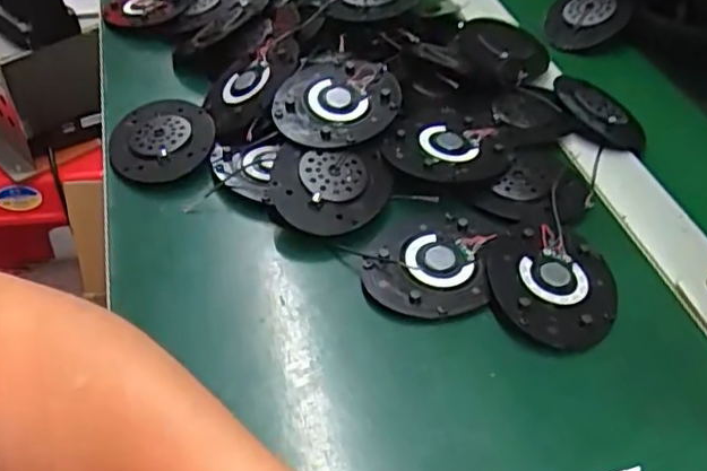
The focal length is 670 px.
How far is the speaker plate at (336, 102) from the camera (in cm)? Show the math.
Edges: (272, 102), (401, 102)
Actual span: about 8.1 cm
Span in pixels = 401 - 272 = 129 px
Depth = focal length * actual span / span in pixels = 670 * 8.1 / 129 = 42.1 cm
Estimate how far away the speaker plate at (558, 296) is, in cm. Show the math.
Edges: (489, 288), (617, 288)
Actual span: about 6.8 cm
Span in pixels = 617 - 489 = 128 px
Depth = focal length * actual span / span in pixels = 670 * 6.8 / 128 = 35.6 cm
